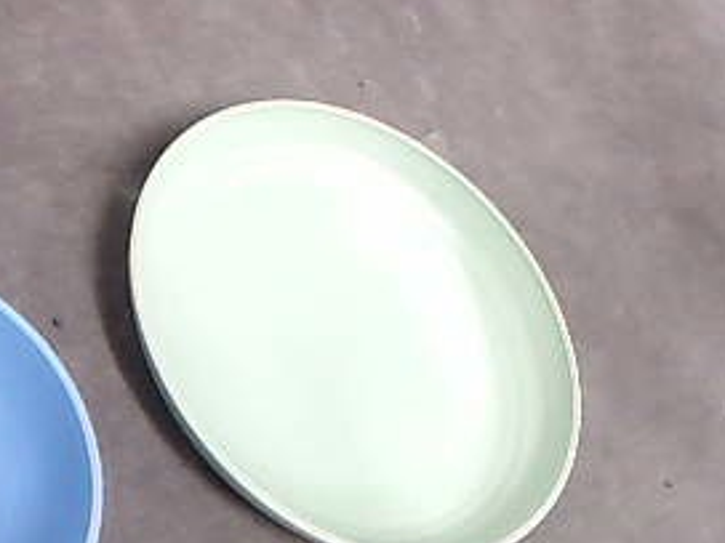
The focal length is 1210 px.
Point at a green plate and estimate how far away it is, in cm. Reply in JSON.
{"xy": [353, 326], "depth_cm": 47.9}
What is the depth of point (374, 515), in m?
0.440
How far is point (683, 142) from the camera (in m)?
0.679
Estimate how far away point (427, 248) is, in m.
0.516
